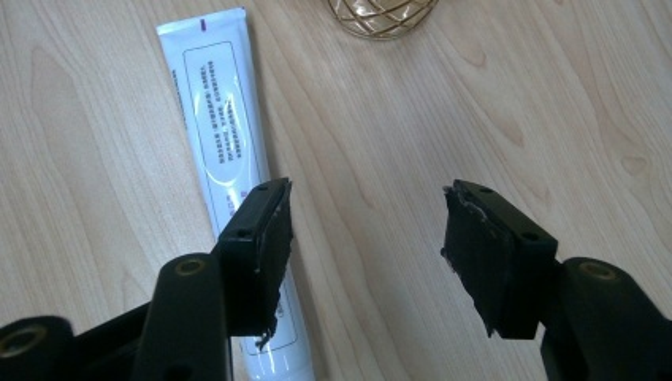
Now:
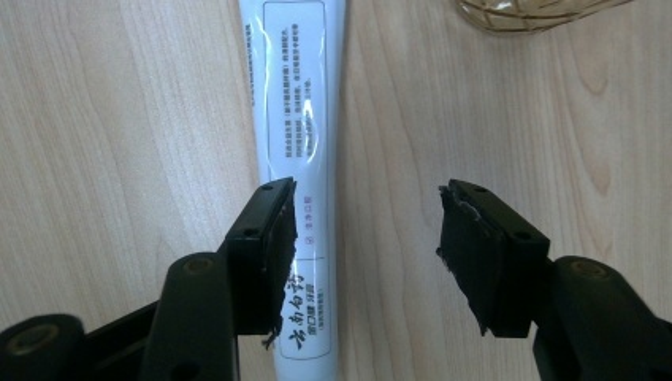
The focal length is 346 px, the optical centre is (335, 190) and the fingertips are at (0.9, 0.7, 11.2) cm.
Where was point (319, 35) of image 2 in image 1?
[231, 64]
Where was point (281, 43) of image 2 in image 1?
[201, 76]
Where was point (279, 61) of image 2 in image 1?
[201, 89]
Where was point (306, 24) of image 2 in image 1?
[219, 59]
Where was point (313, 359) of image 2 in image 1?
[279, 352]
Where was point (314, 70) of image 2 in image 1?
[231, 90]
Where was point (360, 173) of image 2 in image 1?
[296, 174]
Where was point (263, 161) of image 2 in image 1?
[201, 168]
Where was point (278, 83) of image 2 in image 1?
[203, 106]
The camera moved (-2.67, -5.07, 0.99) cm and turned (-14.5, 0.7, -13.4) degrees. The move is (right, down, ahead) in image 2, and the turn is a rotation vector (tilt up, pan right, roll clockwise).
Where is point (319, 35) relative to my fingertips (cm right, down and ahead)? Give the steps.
Same point in image 1: (231, 64)
Lens distortion: small
With the camera's turn undone = (231, 64) rotated by (14.5, -0.7, 13.4) degrees = (259, -74)
Shift in y = -74 − 35 = -109 px
Pixels from centre = -74 − 190 = -264 px
Depth = (focal length × move down − pixels from centre × move ahead) / shift = (346 × (-5.07) − (-264) × 0.99) / (-109) = (-1754.22 − (-261.36)) / (-109) = -1492.86 / (-109) = 13.7 cm
Right of the camera = (x − centre x) × depth / focal length = (319 − 335) × 13.7 / 346 = -0.6 cm
Down from the camera = (y − centre y) × depth / focal length = (35 − 190) × 13.7 / 346 = -6.1 cm
Offset = (right, down, depth) − fingertips = (-0.6, -6.1, 13.7) − (0.9, 0.7, 11.2) = (-1.5, -6.8, 2.5) cm
If I closed now, would that point be between the fingertips? no
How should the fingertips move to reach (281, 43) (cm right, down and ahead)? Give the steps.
Same point in image 1: (201, 76)
Lens distortion: small
With the camera's turn undone = (201, 76) rotated by (14.5, -0.7, 13.4) degrees = (222, -67)
Shift in y = -67 − 43 = -110 px
Pixels from centre = -67 − 190 = -257 px
Depth = (focal length × move down − pixels from centre × move ahead) / shift = (346 × (-5.07) − (-257) × 0.99) / (-110) = (-1754.22 − (-254.43)) / (-110) = -1499.79 / (-110) = 13.6 cm
Right of the camera = (x − centre x) × depth / focal length = (281 − 335) × 13.6 / 346 = -2.1 cm
Down from the camera = (y − centre y) × depth / focal length = (43 − 190) × 13.6 / 346 = -5.8 cm
Offset = (right, down, depth) − fingertips = (-2.1, -5.8, 13.6) − (0.9, 0.7, 11.2) = (-3.0, -6.5, 2.4) cm
If I closed now, would that point be between the fingertips? no
